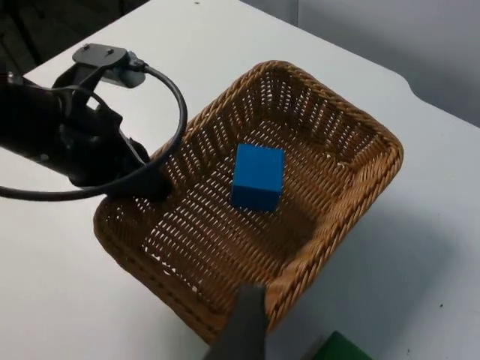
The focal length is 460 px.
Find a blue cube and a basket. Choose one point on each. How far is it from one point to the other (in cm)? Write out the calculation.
Blue cube: at (259, 165), depth ≈ 48.9 cm
Basket: at (193, 247), depth ≈ 49.4 cm
Gap across the image ≈ 11.4 cm
Depth gap = 49.4 − 48.9 = 0.5 cm
Distance = √(gap across the image² + depth gap²) = √(11.4² + 0.5²) = 11.4 cm
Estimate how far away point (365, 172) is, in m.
0.501
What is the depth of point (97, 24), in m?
2.234
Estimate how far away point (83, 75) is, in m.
0.381
